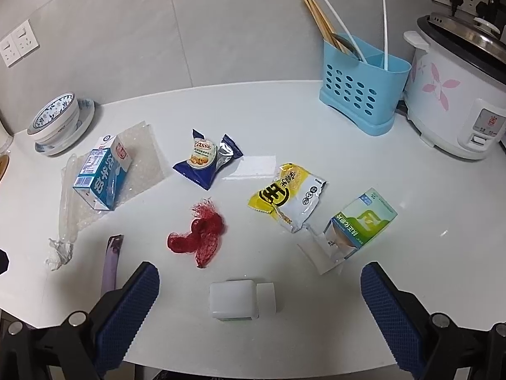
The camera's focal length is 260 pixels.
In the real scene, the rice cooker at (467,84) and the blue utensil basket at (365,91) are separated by 176 mm, point to point.
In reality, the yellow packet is 65 mm wide.
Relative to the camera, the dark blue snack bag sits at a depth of 368 mm.
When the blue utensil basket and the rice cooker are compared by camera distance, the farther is the blue utensil basket.
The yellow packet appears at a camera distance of 346 mm.
